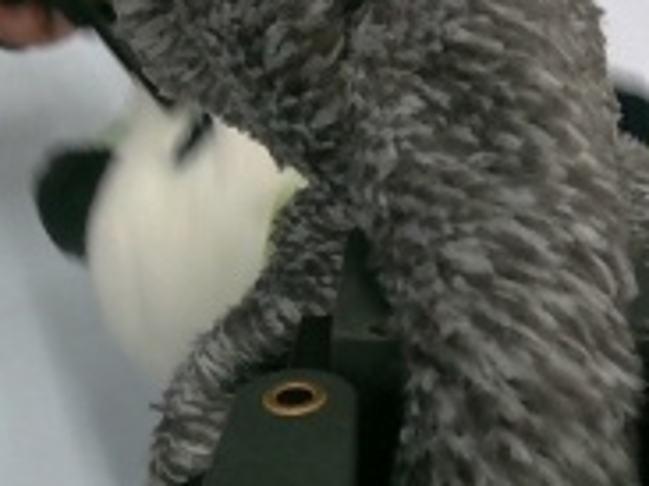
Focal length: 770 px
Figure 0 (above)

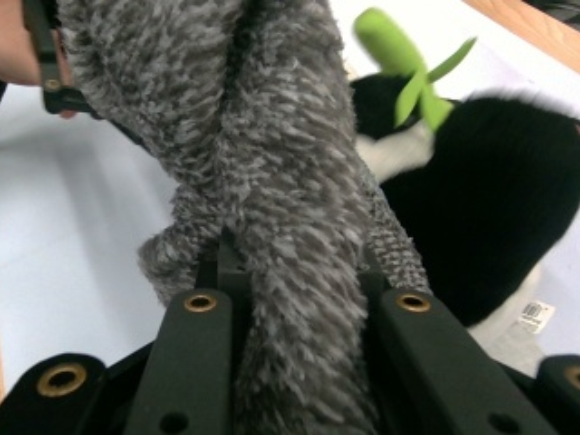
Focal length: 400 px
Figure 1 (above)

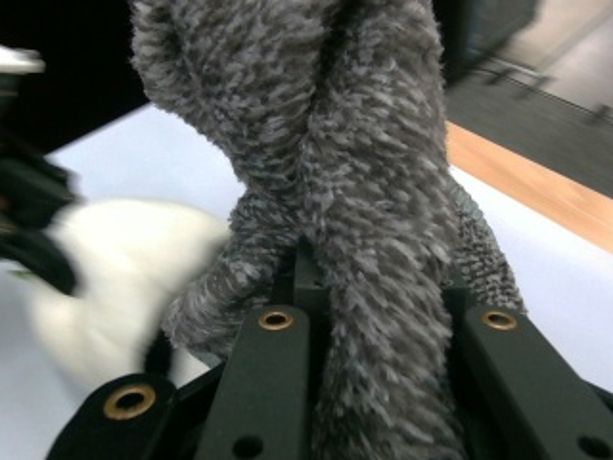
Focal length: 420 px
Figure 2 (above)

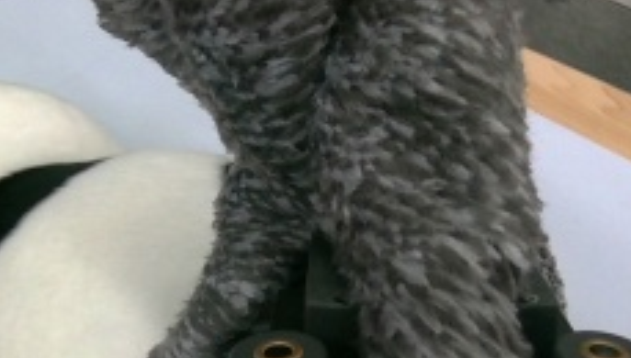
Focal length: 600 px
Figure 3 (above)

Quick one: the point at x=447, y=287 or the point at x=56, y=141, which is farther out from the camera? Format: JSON {"answer": "point at x=56, y=141"}
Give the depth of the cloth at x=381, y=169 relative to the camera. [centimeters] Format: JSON {"answer_cm": 7.9}
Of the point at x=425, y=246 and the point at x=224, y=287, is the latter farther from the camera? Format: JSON {"answer": true}
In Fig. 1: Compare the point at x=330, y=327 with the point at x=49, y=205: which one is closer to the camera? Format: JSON {"answer": "point at x=330, y=327"}
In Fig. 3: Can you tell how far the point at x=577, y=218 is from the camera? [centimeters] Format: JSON {"answer_cm": 32.6}
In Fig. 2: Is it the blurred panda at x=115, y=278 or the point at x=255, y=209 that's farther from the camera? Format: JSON {"answer": "blurred panda at x=115, y=278"}
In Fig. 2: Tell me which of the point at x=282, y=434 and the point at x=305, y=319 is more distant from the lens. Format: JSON {"answer": "point at x=305, y=319"}
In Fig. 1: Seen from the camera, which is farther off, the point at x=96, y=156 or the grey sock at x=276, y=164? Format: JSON {"answer": "point at x=96, y=156"}
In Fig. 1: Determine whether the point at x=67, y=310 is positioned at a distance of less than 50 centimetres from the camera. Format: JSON {"answer": true}
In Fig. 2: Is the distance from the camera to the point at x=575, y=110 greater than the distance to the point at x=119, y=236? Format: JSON {"answer": true}
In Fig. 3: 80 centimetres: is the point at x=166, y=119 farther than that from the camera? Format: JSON {"answer": false}
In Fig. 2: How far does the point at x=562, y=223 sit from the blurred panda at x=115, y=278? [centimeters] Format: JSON {"answer_cm": 36.2}
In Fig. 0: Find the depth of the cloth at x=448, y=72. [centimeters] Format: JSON {"answer_cm": 8.2}
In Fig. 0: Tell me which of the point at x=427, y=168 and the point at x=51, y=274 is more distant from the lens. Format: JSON {"answer": "point at x=51, y=274"}
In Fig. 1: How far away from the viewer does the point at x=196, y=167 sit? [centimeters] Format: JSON {"answer_cm": 9.3}
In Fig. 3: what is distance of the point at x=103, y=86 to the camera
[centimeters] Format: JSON {"answer_cm": 44.5}
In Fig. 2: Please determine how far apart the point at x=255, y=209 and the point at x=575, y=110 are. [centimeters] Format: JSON {"answer_cm": 165.2}
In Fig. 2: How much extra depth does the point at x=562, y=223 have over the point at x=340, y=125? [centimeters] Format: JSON {"answer_cm": 28.3}
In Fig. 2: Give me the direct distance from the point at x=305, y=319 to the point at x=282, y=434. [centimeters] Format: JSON {"answer_cm": 2.5}
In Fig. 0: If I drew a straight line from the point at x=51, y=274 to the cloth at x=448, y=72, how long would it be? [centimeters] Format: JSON {"answer_cm": 30.6}
